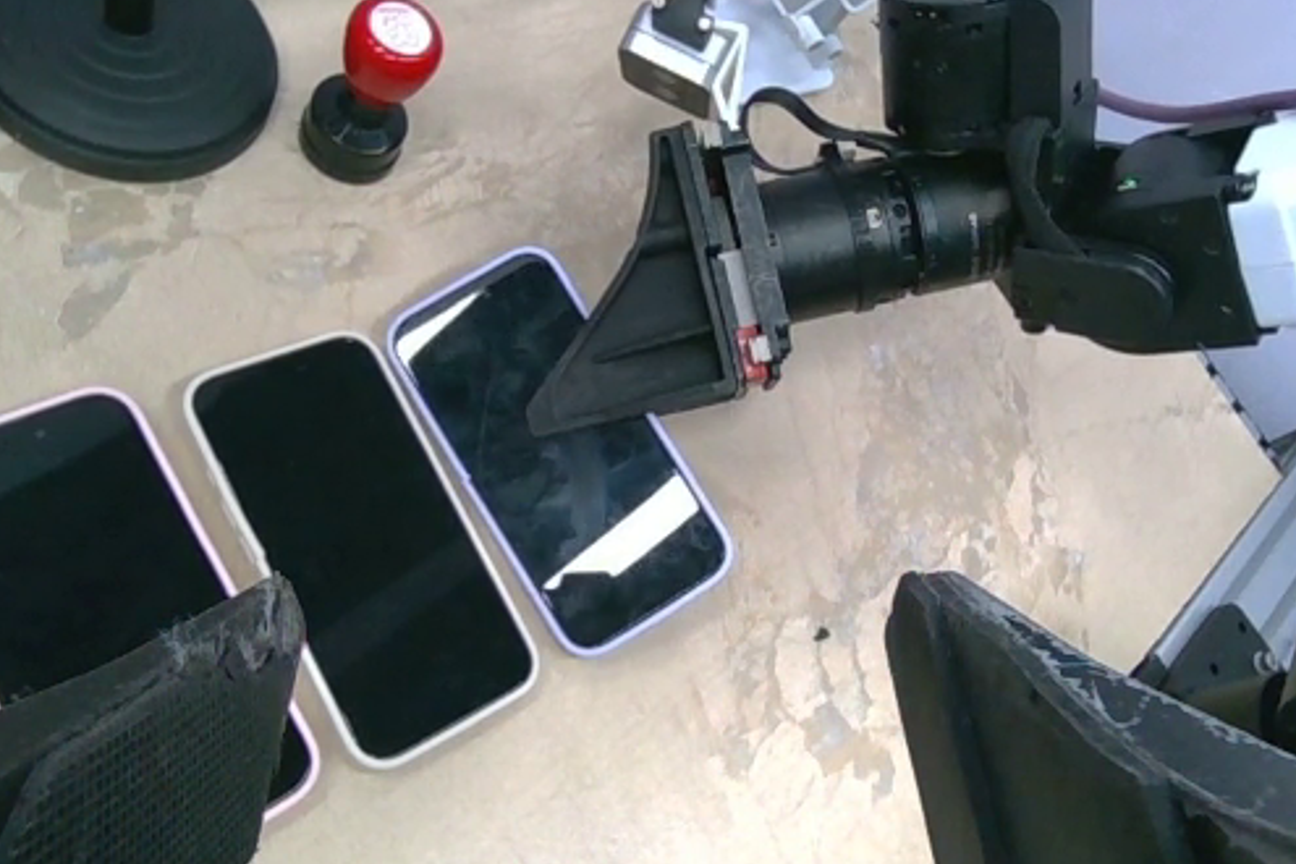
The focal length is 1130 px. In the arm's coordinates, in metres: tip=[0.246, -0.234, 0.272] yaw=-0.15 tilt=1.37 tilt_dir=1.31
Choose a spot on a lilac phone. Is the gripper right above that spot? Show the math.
Lilac phone: at (37, 504)
Going straight down, the gripper lands at: (260, 850)
Gap right in the image ≈ -0.086 m
Gap up in the image ≈ 0.092 m
Image right, in the arm's axes = (cos(yaw), sin(yaw)) = (cos(-0.15), sin(-0.15)) = (0.989, -0.149)
Image up, in the arm's axes = (-sin(yaw), cos(yaw)) = (0.149, 0.989)
Move = gap right × image right + gap up × image up = -0.086 × (0.989, -0.149) + 0.092 × (0.149, 0.989) = (-0.071, 0.104) m
Goal = tip + move = (0.246, -0.234) + (-0.071, 0.104) = (0.175, -0.130) m
Length of the move = √((-0.071)² + 0.104²) = 0.126 m
Lined up (within 0.02 m)? 0.126 ≥ 0.02, so no
